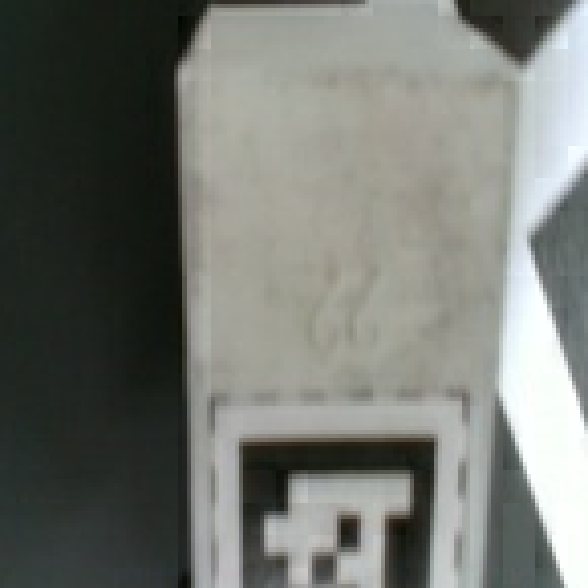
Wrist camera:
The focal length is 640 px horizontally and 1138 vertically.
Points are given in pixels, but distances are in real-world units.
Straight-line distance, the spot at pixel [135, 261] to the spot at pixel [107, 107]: 1.3 cm.
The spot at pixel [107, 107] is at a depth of 9.1 cm.
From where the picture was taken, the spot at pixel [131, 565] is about 10.1 cm away.
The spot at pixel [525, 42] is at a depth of 9.9 cm.
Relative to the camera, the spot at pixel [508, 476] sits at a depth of 10.9 cm.
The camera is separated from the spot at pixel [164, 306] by 9.6 cm.
